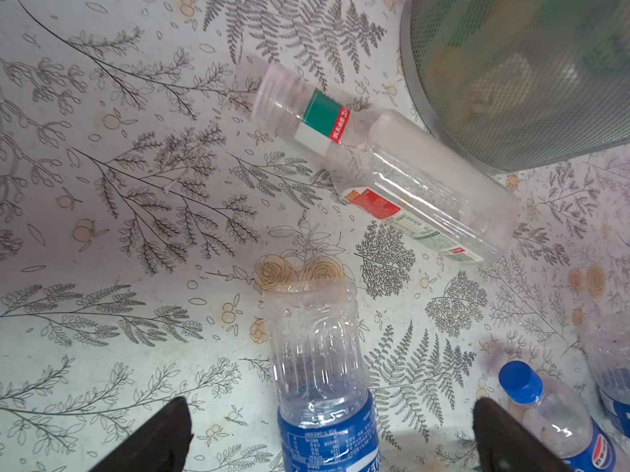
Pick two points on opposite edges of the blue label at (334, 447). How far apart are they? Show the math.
Actual span ≈ 5.8 cm
Endpoints: (284, 455), (378, 441)
Span in pixels = √((378 - 284)² + (455 - 441)²) = 95 px
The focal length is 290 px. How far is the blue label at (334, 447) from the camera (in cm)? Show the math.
Distance = focal length · actual span / span in pixels = 290 · 5.8 / 95 = 17.7 cm
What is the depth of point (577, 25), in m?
0.149
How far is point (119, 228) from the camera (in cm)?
18.8
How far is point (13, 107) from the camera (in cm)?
17.2
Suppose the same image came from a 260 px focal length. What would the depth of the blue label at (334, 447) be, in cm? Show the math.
Distance = focal length · actual span / span in pixels = 260 · 5.8 / 95 = 15.9 cm
